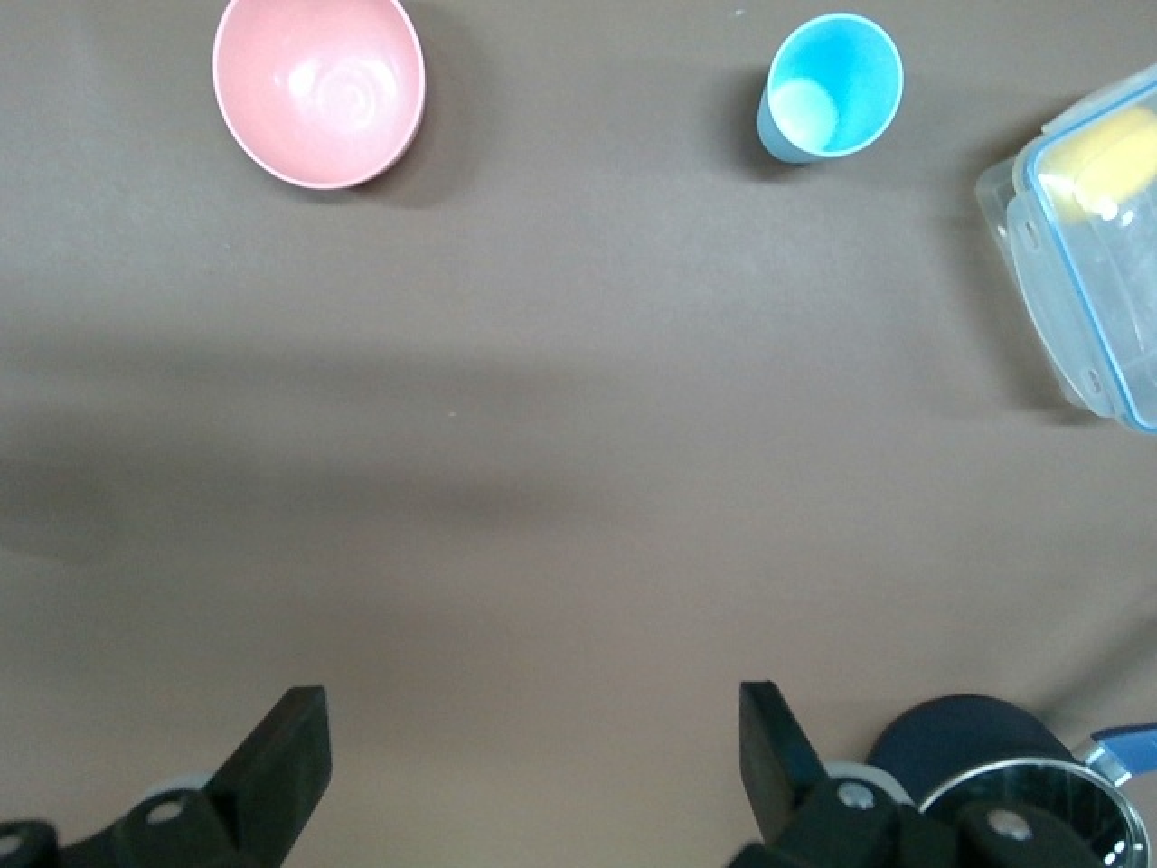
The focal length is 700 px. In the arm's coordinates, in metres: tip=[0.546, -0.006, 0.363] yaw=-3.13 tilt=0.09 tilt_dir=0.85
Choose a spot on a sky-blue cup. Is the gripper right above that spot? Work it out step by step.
Sky-blue cup: pixel (834, 89)
Where the gripper would land: (594, 427)
Offset right in the image ≈ 0.160 m
Offset up in the image ≈ 0.228 m
Image right, in the arm's axes = (cos(yaw), sin(yaw)) = (cos(-3.13), sin(-3.13)) = (-1.000, -0.012)
Image up, in the arm's axes = (-sin(yaw), cos(yaw)) = (0.012, -1.000)
Move = offset right × image right + offset up × image up = 0.160 × (-1.000, -0.012) + 0.228 × (0.012, -1.000) = (-0.157, -0.230) m
New position = tip + move = (0.546, -0.006) + (-0.157, -0.230) = (0.389, -0.236) m
Distance to move = √((-0.157)² + (-0.230)²) = 0.278 m
Lined up (within 0.02 m)? 0.278 ≥ 0.02, so no
